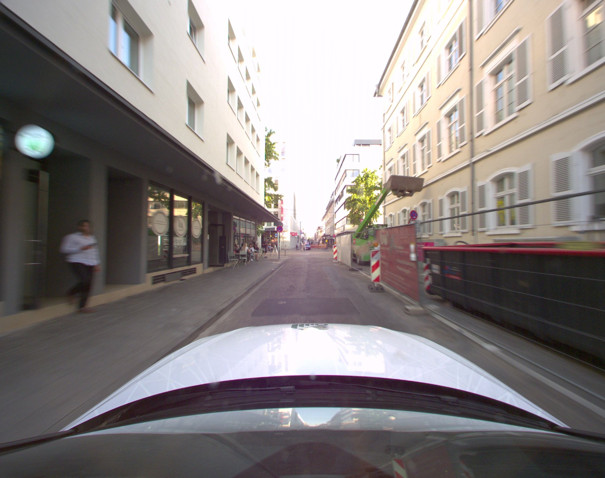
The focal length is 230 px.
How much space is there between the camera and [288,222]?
44619 millimetres

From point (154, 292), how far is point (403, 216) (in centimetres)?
1598

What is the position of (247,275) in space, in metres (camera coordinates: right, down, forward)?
(-2.62, 1.63, 10.01)

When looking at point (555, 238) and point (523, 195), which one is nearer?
point (555, 238)

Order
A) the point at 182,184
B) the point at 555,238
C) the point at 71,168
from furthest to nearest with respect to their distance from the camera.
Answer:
the point at 182,184
the point at 71,168
the point at 555,238

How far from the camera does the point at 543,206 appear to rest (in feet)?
22.1

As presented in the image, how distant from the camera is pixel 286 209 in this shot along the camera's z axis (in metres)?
44.6

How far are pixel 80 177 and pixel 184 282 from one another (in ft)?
14.1

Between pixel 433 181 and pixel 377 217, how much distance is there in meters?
32.6

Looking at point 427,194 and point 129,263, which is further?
point 427,194

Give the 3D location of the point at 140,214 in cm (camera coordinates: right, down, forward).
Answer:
(-457, -63, 623)

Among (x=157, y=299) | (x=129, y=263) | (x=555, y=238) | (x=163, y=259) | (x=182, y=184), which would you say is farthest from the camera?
(x=182, y=184)

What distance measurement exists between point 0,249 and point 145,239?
2953mm

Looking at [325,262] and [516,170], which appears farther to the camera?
[325,262]

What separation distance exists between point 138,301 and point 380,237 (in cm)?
714

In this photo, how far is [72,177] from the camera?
484 centimetres

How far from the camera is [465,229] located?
10.1 meters

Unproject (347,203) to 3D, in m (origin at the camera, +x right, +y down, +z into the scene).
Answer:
(6.93, -5.82, 38.79)

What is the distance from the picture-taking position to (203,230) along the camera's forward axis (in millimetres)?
9920

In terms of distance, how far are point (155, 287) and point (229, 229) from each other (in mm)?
6776

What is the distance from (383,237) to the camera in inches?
291

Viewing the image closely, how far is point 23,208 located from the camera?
12.0ft

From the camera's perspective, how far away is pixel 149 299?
5.58m
